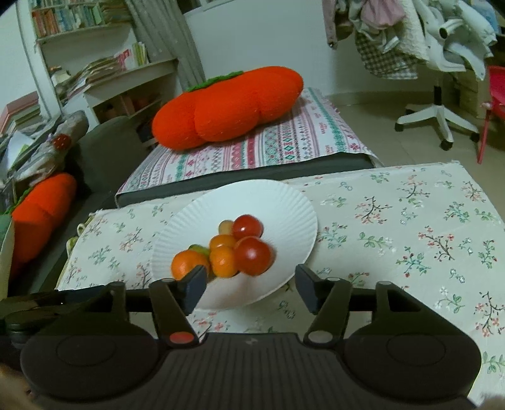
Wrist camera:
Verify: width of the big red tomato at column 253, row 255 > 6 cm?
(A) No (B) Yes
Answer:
A
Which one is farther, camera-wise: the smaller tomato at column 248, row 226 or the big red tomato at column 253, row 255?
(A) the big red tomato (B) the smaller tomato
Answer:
B
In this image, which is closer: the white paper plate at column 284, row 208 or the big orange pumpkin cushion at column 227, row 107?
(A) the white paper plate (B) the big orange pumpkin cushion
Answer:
A
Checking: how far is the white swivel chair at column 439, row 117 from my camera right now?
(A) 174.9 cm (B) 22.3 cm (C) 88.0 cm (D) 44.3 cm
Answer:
C
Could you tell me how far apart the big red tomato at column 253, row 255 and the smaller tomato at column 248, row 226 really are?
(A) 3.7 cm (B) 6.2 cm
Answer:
B
